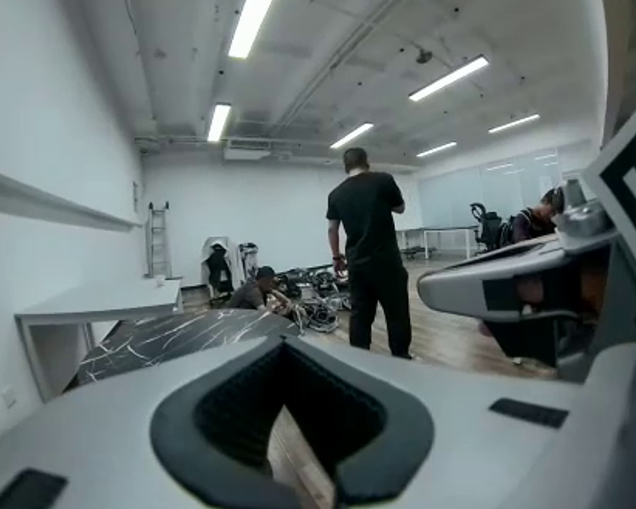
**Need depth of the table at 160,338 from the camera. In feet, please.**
2.7 feet.

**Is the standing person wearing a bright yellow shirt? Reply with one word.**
No

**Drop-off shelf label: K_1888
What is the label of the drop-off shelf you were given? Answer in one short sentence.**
The drop-off shelf label is K_1888.

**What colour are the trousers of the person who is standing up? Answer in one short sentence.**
The standing person's trousers are black.

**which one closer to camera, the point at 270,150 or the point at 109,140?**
It looks like the point at 109,140 is nearer.

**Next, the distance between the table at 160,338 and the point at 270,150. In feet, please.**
14.9 feet

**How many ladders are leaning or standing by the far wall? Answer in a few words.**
Just one ladder.

